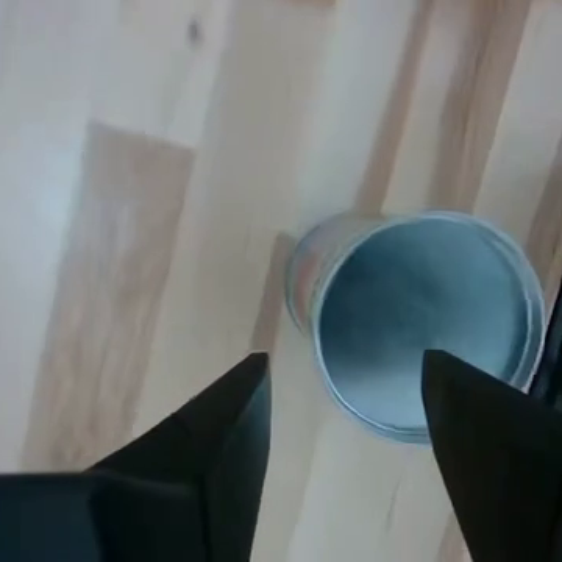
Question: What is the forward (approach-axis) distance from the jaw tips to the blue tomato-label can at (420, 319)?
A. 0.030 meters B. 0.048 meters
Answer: B

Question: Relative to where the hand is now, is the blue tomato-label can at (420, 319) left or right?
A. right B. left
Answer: A

